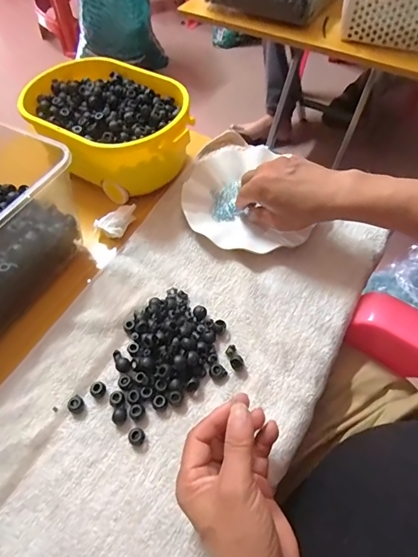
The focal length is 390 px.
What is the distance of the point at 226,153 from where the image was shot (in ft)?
1.877

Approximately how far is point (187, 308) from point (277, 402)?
0.142 m

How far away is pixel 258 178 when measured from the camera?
17.12 inches

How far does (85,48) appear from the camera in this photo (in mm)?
1630

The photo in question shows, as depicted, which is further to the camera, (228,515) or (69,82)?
(69,82)

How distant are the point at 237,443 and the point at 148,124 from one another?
40.4cm

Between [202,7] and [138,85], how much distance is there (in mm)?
478

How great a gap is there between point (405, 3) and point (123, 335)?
2.465 feet

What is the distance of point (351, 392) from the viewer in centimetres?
43.6

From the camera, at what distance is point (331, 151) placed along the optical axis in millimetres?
1369

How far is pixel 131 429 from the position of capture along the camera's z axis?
1.246ft

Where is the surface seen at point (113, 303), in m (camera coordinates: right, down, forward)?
(-0.113, 0.030, 0.459)

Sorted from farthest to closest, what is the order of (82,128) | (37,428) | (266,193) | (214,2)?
(214,2)
(82,128)
(266,193)
(37,428)

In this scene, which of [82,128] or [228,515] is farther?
[82,128]

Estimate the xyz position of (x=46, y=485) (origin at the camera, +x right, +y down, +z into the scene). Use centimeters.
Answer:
(-14.8, 18.9, 35.8)

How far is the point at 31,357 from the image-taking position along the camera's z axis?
1.406 feet

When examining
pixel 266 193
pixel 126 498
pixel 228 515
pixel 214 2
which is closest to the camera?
pixel 228 515

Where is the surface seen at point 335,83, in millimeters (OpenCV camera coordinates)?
(449, -691, 1390)

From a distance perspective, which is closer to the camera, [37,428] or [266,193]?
[37,428]

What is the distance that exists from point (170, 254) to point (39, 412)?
231 mm

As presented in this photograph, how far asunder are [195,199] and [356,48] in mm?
528

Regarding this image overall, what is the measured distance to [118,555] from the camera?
1.065 ft

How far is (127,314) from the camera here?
17.68 inches
